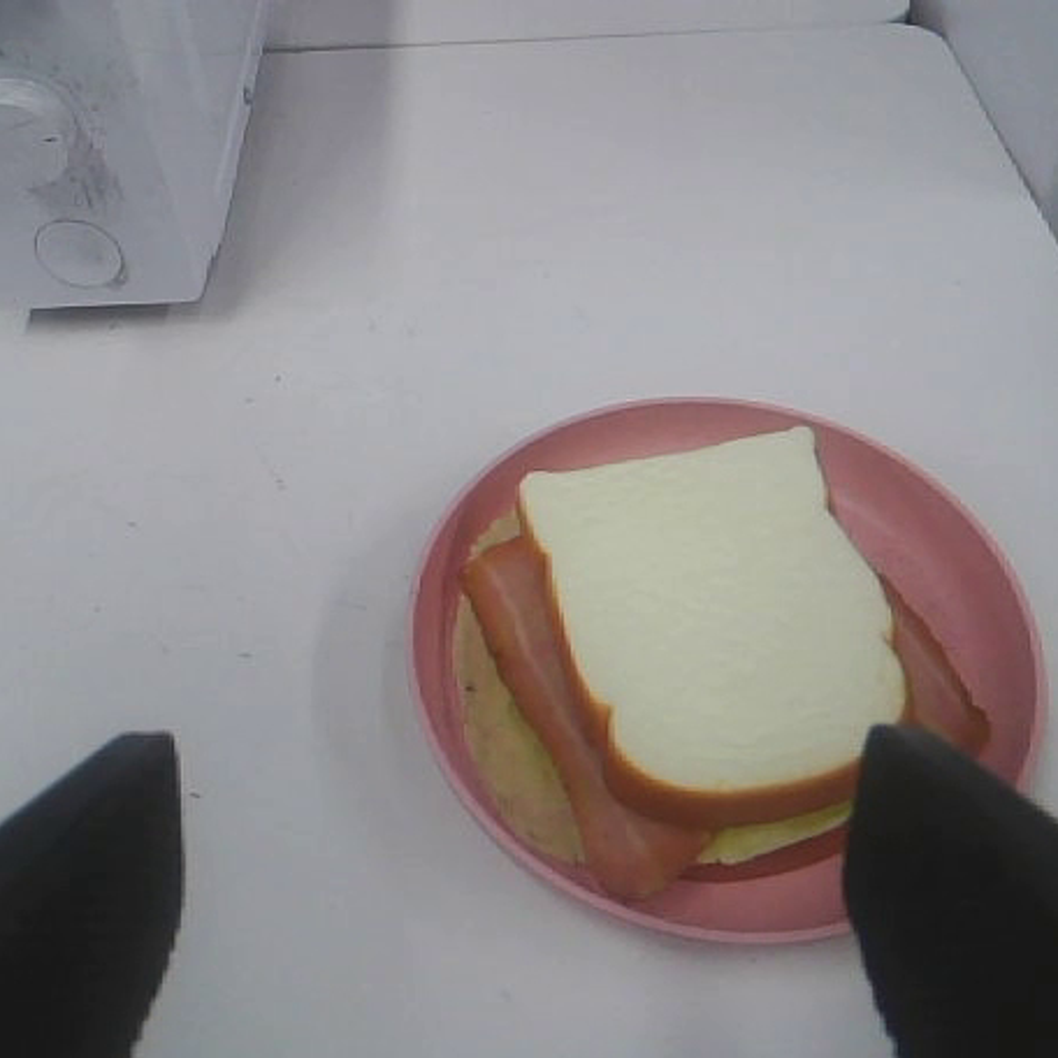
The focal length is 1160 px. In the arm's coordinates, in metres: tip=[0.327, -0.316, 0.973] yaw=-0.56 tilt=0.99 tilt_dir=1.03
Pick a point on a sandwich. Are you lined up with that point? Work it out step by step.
Sandwich: pixel (699, 627)
Where the gripper would land if it went straight down: below the picture
Error right in the picture ≈ 0.057 m
Error up in the picture ≈ 0.136 m
Picture right, in the arm's axes = (cos(yaw), sin(yaw)) = (cos(-0.56), sin(-0.56)) = (0.847, -0.531)
Picture up, in the arm's axes = (-sin(yaw), cos(yaw)) = (0.531, 0.847)
Move = error right * picture right + error up * picture up = 0.057 * (0.847, -0.531) + 0.136 * (0.531, 0.847) = (0.120, 0.085) m
Goal = tip + move = (0.327, -0.316) + (0.120, 0.085) = (0.447, -0.231) m
Distance to move = sqrt(0.120^2 + 0.085^2) = 0.147 m
Lined up (within 0.02 m)? 0.147 >= 0.02, so no
